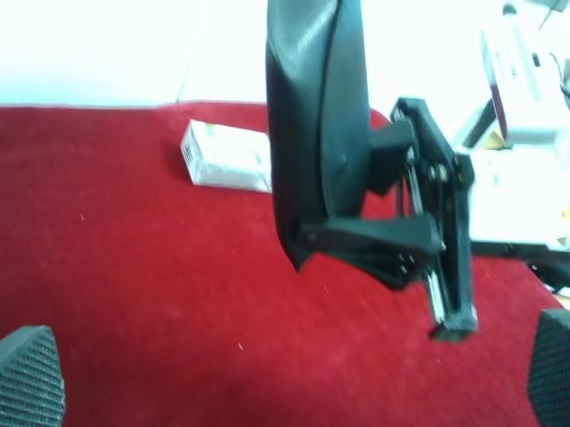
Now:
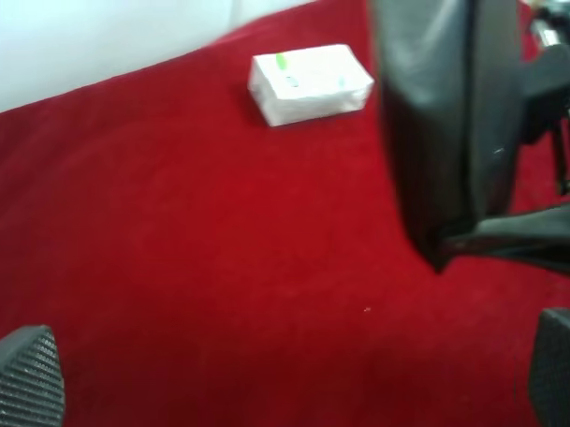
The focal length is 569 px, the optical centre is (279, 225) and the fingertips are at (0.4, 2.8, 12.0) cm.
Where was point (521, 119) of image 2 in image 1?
[367, 163]
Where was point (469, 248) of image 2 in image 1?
[319, 242]
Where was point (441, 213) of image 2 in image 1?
[303, 205]
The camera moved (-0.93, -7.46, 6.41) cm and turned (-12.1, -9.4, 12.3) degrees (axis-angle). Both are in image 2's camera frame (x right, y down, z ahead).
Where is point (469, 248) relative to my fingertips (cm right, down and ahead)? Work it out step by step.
Same point in image 1: (319, 242)
Lens distortion: small
With the camera's turn undone = (319, 242) rotated by (12.1, 9.4, -12.3) degrees = (406, 100)
Disparity in y = 100 - 248 = -148 px
Pixels from centre = 100 - 225 = -125 px
Depth = (focal length · move down - pixels from centre · move ahead) / disparity = (569 · (-7.46) - (-125) · 6.41) / (-148) = (-4244.74 - (-801.25)) / (-148) = -3443.49 / (-148) = 23.3 cm
Right of the camera = (x - centre x) · depth / focal length = (469 - 279) · 23.3 / 569 = 7.8 cm
Down from the camera = (y - centre y) · depth / focal length = (248 - 225) · 23.3 / 569 = 0.9 cm
Offset = (right, down, depth) - fingertips = (7.8, 0.9, 23.3) - (0.4, 2.8, 12.0) = (7.4, -1.9, 11.3) cm
Between the fingers? no
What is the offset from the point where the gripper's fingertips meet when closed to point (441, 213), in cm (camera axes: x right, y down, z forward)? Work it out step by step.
Same point in image 1: (303, 205)
Lens distortion: small
With the camera's turn undone = (303, 205) rotated by (12.1, 9.4, -12.3) degrees = (381, 66)
Disparity in y = 66 - 213 = -147 px
Pixels from centre = 66 - 225 = -159 px
Depth = (focal length · move down - pixels from centre · move ahead) / disparity = (569 · (-7.46) - (-159) · 6.41) / (-147) = (-4244.74 - (-1019.19)) / (-147) = -3225.55 / (-147) = 21.9 cm
Right of the camera = (x - centre x) · depth / focal length = (441 - 279) · 21.9 / 569 = 6.2 cm
Down from the camera = (y - centre y) · depth / focal length = (213 - 225) · 21.9 / 569 = -0.5 cm
Offset = (right, down, depth) - fingertips = (6.2, -0.5, 21.9) - (0.4, 2.8, 12.0) = (5.8, -3.3, 9.9) cm
Between the fingers? no
